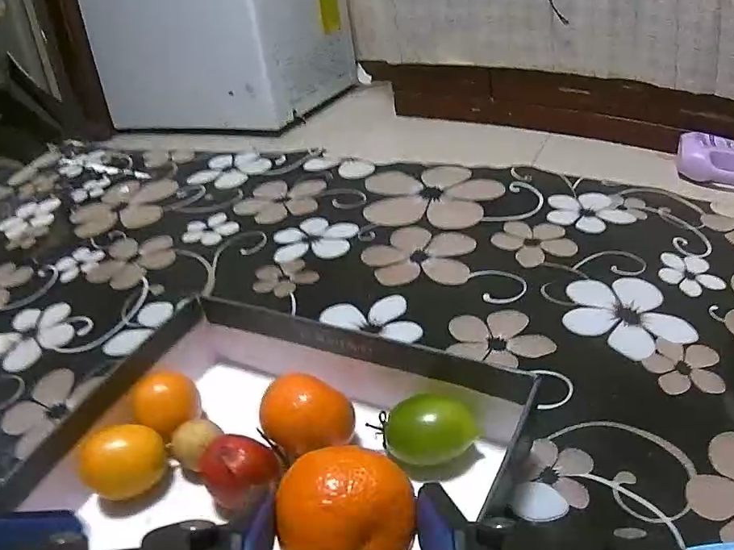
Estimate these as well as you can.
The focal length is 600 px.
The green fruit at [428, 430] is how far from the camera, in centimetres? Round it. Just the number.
23

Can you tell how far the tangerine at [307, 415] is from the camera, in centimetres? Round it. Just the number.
23

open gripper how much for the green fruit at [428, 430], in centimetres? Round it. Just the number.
4

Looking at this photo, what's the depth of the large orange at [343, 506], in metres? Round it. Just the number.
0.14

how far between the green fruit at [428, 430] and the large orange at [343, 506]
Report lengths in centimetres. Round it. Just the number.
10

